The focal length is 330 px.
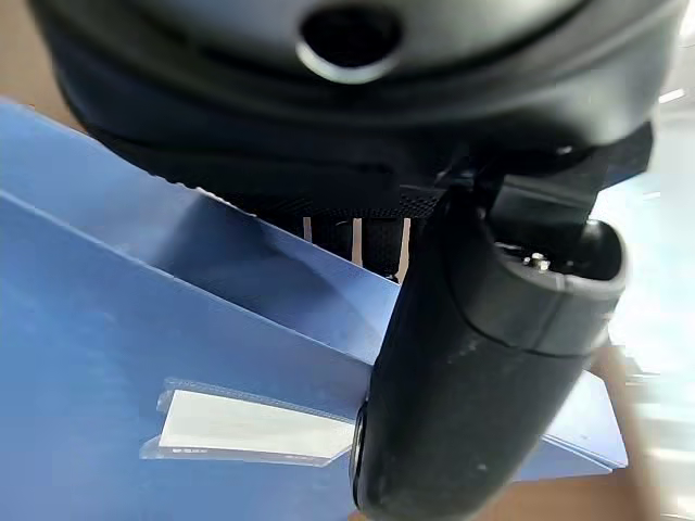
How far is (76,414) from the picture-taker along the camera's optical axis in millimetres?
144

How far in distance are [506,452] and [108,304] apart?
5.08 inches

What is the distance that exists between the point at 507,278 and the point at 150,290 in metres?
0.10

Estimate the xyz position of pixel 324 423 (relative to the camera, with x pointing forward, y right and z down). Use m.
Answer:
(0.143, -0.017, 0.065)

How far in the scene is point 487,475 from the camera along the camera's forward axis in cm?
9.4

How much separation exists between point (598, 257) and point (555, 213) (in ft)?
0.05

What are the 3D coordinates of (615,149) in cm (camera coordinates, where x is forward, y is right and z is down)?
(6.6, 5.0, -2.5)

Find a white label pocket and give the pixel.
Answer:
[244,426]

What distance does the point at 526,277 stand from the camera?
0.06 meters

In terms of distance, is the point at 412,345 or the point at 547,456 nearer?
the point at 412,345

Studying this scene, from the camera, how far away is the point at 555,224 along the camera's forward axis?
68mm

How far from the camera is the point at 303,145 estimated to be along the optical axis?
63 millimetres

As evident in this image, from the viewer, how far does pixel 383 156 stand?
0.214 feet

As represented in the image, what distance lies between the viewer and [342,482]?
6.77 inches

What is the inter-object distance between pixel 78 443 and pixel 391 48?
0.21 m

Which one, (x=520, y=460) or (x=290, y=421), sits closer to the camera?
(x=520, y=460)

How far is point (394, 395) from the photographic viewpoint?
0.09 meters

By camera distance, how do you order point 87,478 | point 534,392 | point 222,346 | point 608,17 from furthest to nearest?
point 87,478 → point 222,346 → point 534,392 → point 608,17
